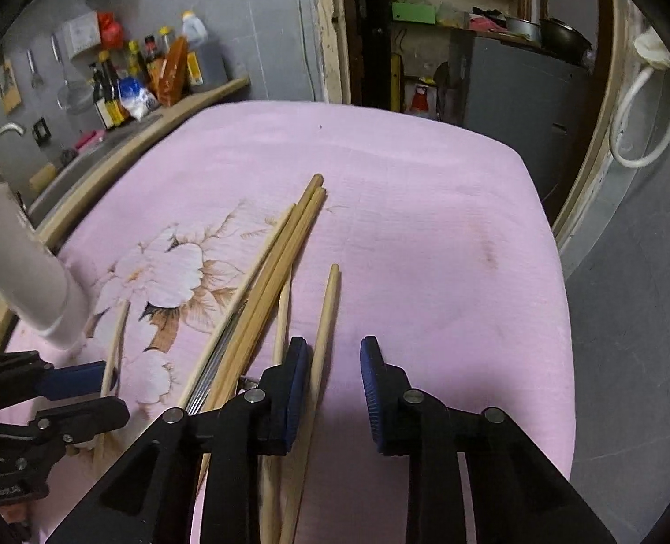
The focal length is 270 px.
What is the distance between the camera and the spot at 188,116?
436mm

Compare the depth of the spot at 507,218 and the spot at 322,337; which is closer to the camera?
The spot at 322,337

Which would the camera see as farther away: the spot at 212,341 or the spot at 534,199?
The spot at 534,199

For my depth test, please say which of the spot at 425,75 and the spot at 383,264 is the farther object.
The spot at 425,75

